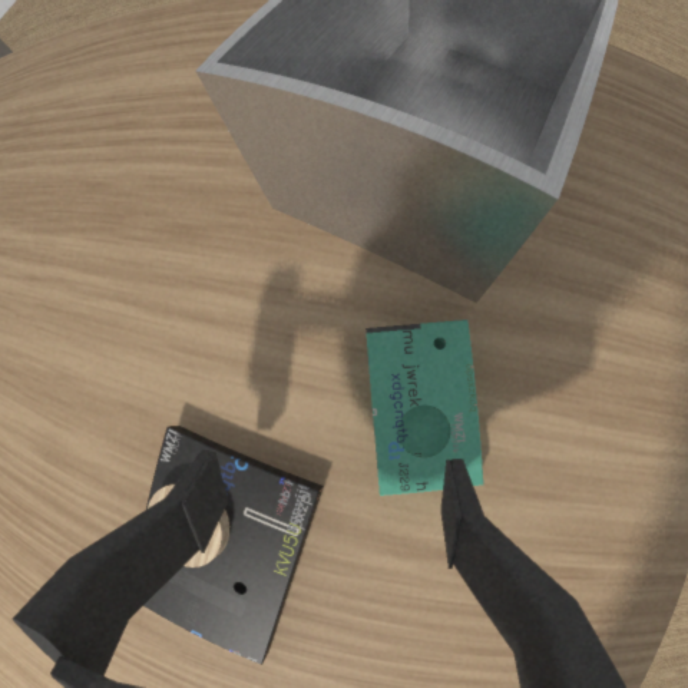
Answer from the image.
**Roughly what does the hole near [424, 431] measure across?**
2 cm

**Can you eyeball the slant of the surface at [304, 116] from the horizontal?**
90 deg

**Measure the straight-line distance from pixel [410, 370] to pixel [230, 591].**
11 cm

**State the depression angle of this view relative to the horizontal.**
79 deg

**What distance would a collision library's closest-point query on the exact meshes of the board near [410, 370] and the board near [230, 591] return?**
2 cm

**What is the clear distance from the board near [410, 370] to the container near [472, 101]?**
1 cm

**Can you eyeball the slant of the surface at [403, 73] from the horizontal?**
0 deg

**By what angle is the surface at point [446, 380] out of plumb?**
90 deg

